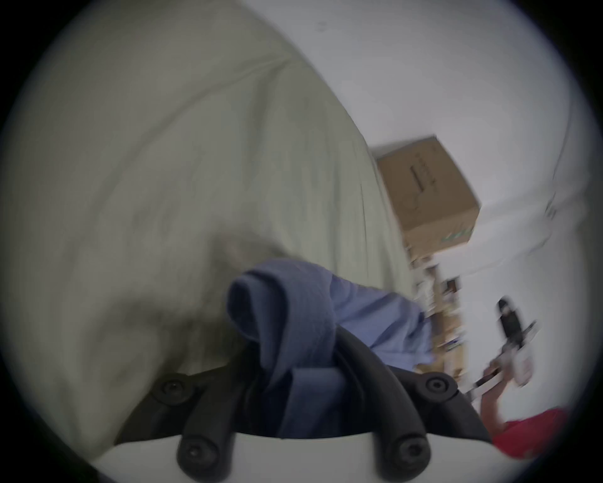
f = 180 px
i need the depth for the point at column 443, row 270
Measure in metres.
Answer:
It's 2.391 m away.
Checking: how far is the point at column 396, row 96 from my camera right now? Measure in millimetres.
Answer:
Approximately 662 mm.
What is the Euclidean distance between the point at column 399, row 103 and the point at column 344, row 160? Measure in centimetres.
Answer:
Roughly 78.2 cm.
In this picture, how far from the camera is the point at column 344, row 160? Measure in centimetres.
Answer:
It's roughly 39.4 cm from the lens.
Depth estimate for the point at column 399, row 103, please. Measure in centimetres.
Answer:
That's 69.6 cm.
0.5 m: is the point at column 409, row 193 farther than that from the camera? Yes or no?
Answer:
yes
